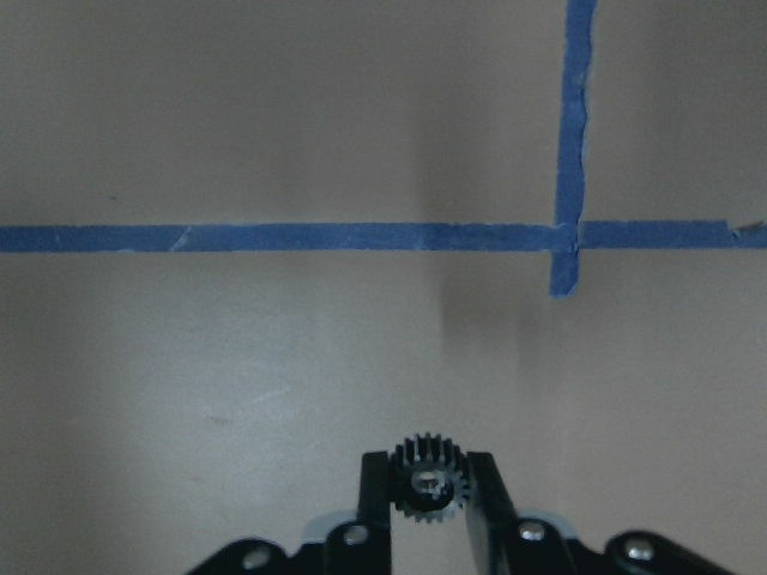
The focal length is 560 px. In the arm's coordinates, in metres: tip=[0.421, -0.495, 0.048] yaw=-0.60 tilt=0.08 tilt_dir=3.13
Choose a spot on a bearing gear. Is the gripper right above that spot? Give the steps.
Bearing gear: pixel (429, 470)
Where the gripper would land: (427, 488)
Gap right in the picture ≈ 0.001 m
Gap up in the picture ≈ 0.007 m
Picture right, in the arm's axes = (cos(yaw), sin(yaw)) = (cos(-0.60), sin(-0.60)) = (0.825, -0.565)
Picture up, in the arm's axes = (-sin(yaw), cos(yaw)) = (0.565, 0.825)
Move = gap right × picture right + gap up × picture up = 0.001 × (0.825, -0.565) + 0.007 × (0.565, 0.825) = (0.005, 0.005) m
Goal = tip + move = (0.421, -0.495) + (0.005, 0.005) = (0.426, -0.490) m
Length of the move = √(0.005² + 0.005²) = 0.007 m
Lined up (within 0.02 m)? 0.007 < 0.02, so yes
